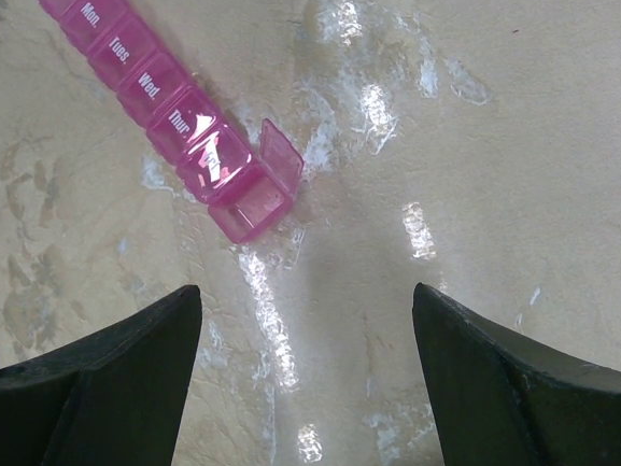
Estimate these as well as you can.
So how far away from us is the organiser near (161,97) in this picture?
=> Approximately 23 cm
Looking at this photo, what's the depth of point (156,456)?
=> Approximately 10 cm
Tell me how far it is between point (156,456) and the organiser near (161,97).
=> Approximately 19 cm
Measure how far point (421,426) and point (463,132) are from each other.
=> Approximately 16 cm
